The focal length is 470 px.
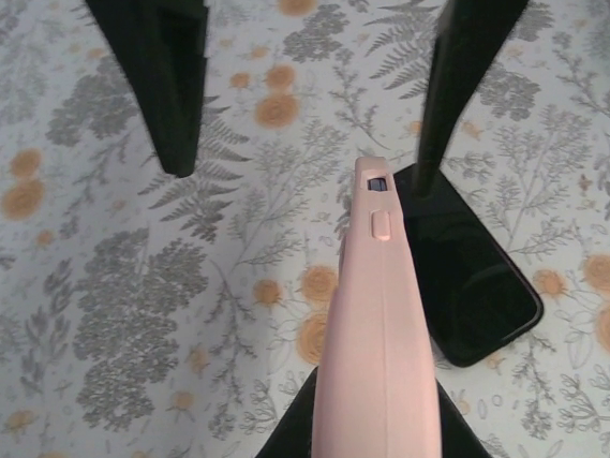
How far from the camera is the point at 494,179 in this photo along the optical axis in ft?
1.156

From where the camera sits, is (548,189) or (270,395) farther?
(548,189)

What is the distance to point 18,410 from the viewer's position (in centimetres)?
35.4

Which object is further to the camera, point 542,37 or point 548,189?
point 542,37

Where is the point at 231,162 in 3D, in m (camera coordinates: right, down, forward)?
(-0.063, -0.058, 0.414)

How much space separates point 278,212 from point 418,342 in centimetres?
31.5

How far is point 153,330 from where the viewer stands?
359 millimetres

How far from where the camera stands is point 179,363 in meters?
0.343

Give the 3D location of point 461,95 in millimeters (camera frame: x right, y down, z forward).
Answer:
(51, -43, 145)

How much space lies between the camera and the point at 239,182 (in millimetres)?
402

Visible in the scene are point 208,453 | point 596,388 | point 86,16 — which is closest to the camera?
point 596,388

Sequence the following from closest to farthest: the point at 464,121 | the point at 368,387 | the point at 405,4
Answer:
the point at 368,387 → the point at 464,121 → the point at 405,4

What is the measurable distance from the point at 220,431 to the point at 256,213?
0.534 feet

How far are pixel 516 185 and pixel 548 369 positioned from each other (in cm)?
14.1

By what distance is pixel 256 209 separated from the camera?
1.269ft

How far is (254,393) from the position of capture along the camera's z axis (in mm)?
321

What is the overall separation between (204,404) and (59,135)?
11.95 inches

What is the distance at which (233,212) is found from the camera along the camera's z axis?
390mm

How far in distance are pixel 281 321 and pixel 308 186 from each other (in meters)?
0.114

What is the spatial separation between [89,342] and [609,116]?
44.8cm

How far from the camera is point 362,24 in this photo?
1.504 ft

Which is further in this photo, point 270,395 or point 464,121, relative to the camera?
point 464,121

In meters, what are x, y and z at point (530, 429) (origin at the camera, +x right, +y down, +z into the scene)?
(0.139, 0.125, 0.273)
